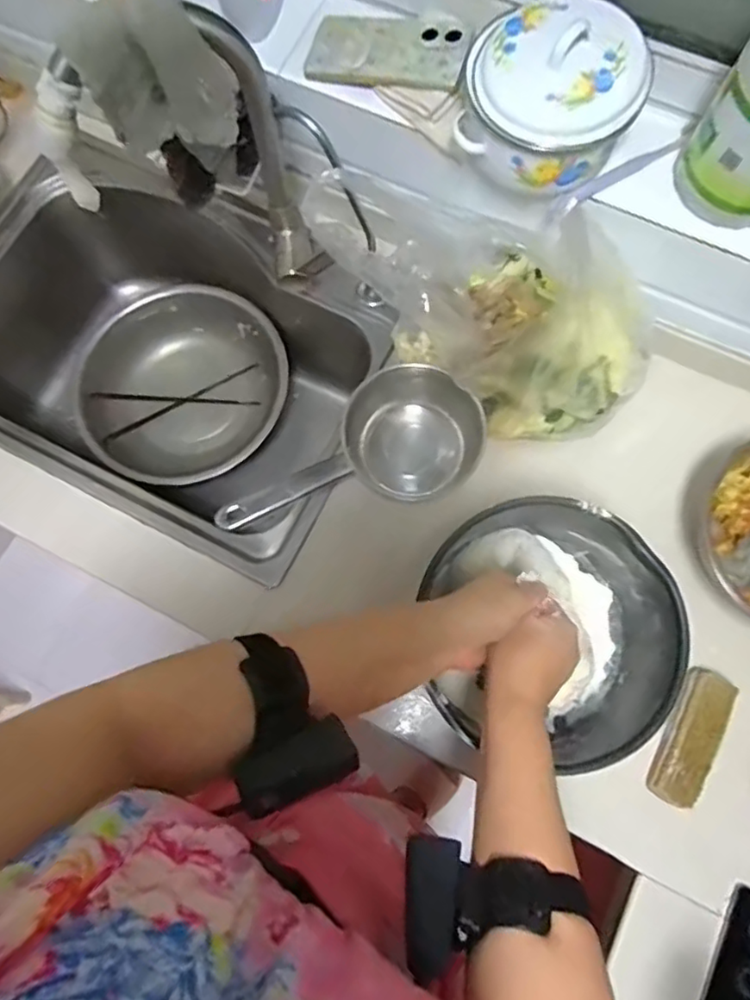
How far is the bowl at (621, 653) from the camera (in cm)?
58.1
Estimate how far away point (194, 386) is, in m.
0.878
